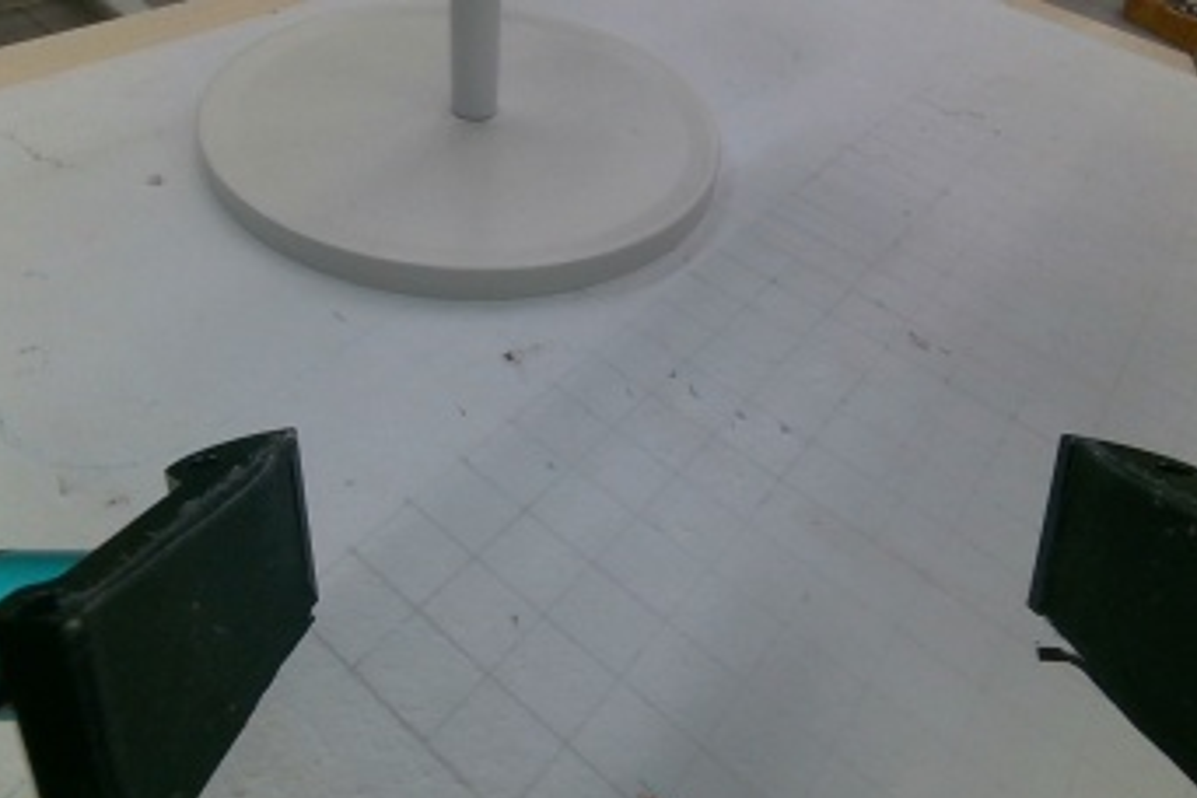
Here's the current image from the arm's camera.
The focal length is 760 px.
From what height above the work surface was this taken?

~17.1 cm.

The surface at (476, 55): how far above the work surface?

~4.0 cm.

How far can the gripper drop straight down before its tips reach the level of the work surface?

~8.3 cm.

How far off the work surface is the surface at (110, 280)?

~0.0 cm.

